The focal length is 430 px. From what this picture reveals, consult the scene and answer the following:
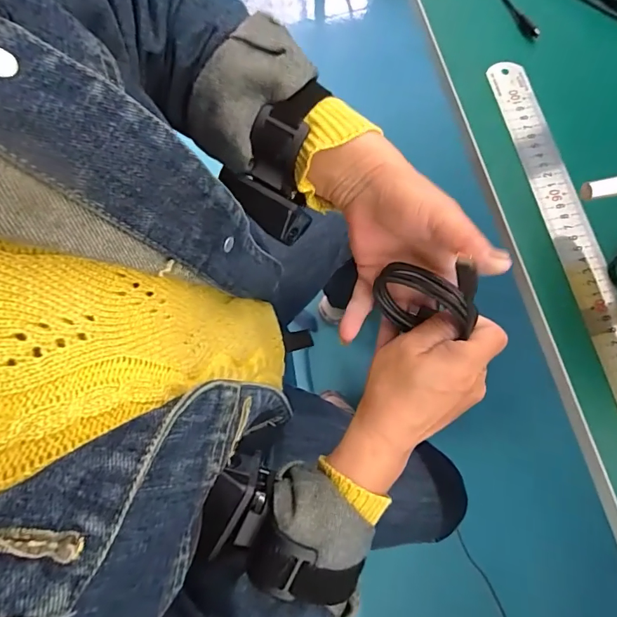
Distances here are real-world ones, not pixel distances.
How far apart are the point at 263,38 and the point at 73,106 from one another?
6.58 inches

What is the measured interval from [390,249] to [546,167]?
0.184 metres

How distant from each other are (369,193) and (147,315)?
147 mm

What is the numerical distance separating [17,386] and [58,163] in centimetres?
7.3

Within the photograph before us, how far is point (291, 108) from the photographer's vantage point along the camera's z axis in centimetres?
26.9

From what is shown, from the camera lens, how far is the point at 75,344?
0.169 m

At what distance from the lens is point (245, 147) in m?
0.278

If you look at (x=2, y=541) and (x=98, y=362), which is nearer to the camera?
(x=2, y=541)

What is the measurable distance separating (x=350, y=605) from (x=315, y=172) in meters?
0.274

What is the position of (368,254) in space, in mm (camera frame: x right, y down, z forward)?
(43, -37, 290)

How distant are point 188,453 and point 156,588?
50 millimetres

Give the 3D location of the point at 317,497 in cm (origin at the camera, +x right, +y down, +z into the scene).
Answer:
(0.8, 11.0, 26.2)

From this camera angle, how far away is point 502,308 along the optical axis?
1.037 metres

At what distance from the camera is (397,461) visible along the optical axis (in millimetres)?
271

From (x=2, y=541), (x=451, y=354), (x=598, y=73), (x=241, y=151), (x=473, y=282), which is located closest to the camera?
(x=2, y=541)

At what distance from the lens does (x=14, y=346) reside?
6.14 inches

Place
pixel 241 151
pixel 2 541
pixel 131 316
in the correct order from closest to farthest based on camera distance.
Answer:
pixel 2 541 < pixel 131 316 < pixel 241 151

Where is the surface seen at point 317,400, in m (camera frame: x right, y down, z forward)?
(0.016, 0.110, 0.539)

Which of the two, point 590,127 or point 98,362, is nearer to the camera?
point 98,362

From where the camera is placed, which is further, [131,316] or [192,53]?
[192,53]

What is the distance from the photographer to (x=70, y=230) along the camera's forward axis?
152 millimetres

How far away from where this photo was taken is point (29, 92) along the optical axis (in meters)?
0.134

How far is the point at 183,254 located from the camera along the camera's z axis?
186 mm
